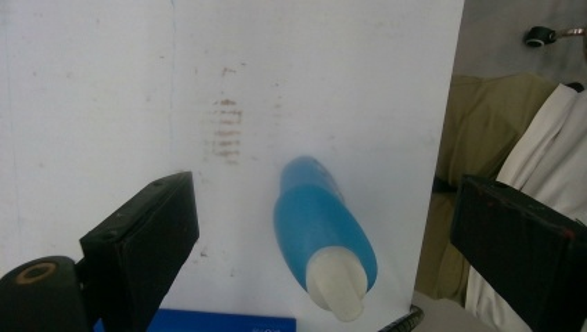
1. depth of the blue bottle @ (321, 231)
(in cm)
The camera is 17.9 cm from the blue bottle @ (321, 231).
2. depth of the spot at pixel (134, 94)
(in cm)
The camera is 32.7 cm from the spot at pixel (134, 94).
3. depth of the spot at pixel (33, 24)
(in cm)
The camera is 31.8 cm from the spot at pixel (33, 24).
4. depth of the spot at pixel (478, 116)
(in cm)
The camera is 41.2 cm from the spot at pixel (478, 116).
5. depth of the spot at pixel (481, 260)
(in cm)
The camera is 8.4 cm from the spot at pixel (481, 260).
6. depth of the spot at pixel (481, 285)
(in cm)
The camera is 40.2 cm from the spot at pixel (481, 285).
7. how far away is the blue bottle @ (321, 231) from the spot at pixel (33, 24)
(in cm)
Around 37.5 cm, point to point.
8. Give the depth of the spot at pixel (67, 154) relative to the camera. (in cm)
Around 34.0 cm.
